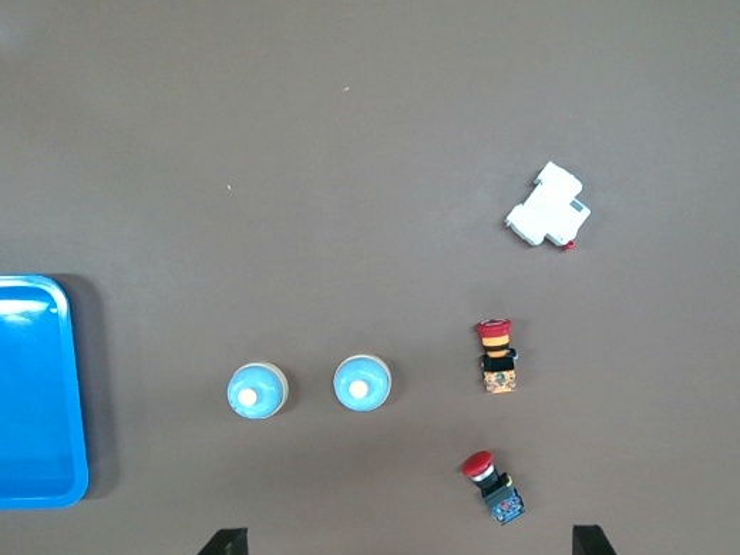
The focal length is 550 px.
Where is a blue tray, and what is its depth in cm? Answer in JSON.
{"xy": [32, 393], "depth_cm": 63.2}
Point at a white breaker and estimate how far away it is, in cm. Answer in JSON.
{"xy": [547, 205], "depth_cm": 56.6}
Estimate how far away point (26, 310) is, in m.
0.62
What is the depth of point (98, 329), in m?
0.62
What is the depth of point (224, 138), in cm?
59.6
